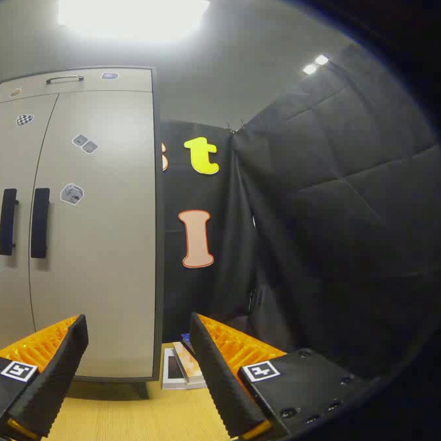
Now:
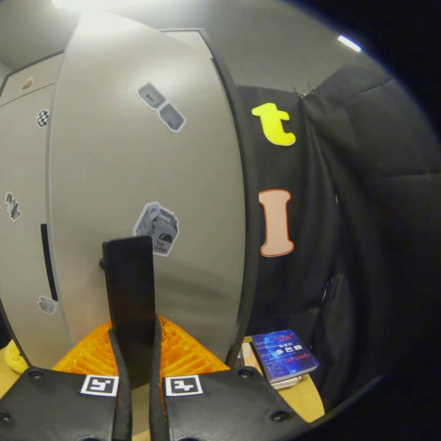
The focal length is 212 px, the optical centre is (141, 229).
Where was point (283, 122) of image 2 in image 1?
[210, 154]
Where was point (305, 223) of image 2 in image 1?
[225, 240]
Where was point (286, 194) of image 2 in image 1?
[206, 214]
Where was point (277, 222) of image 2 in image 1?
[197, 238]
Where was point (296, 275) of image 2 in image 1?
[220, 287]
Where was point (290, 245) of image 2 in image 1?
[210, 258]
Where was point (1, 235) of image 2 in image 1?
out of view
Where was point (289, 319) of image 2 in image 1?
hidden
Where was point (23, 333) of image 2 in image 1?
out of view
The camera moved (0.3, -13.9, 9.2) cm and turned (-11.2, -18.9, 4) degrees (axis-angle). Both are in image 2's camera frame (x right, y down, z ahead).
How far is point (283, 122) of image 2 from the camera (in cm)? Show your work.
In image 1: (210, 154)
Lens distortion: too large to triangulate
Estimated depth ≈ 75.5 cm
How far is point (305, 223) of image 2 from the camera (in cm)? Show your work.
In image 1: (225, 240)
Lens distortion: too large to triangulate
Estimated depth ≈ 75.7 cm
